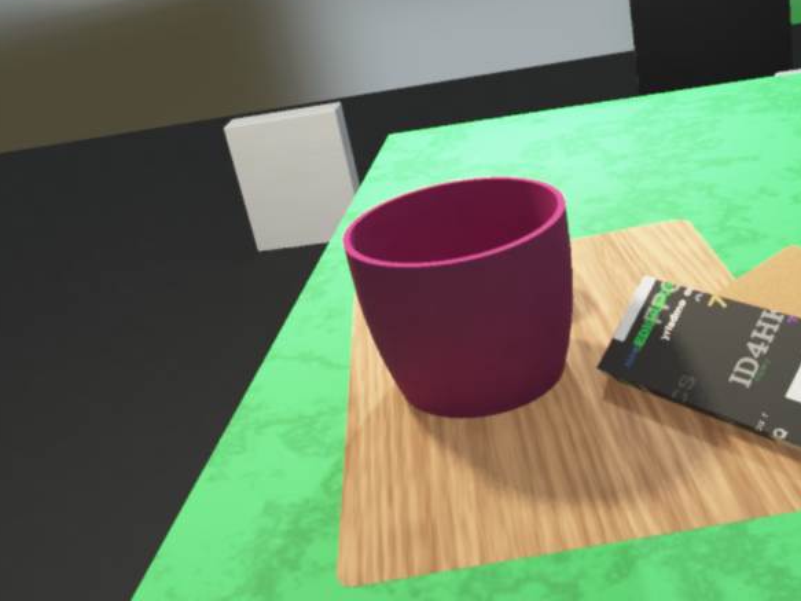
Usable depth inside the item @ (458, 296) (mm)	114
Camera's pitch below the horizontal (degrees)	25
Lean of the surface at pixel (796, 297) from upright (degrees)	90
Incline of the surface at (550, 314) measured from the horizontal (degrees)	83
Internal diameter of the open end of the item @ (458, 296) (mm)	139
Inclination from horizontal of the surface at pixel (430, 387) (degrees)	77
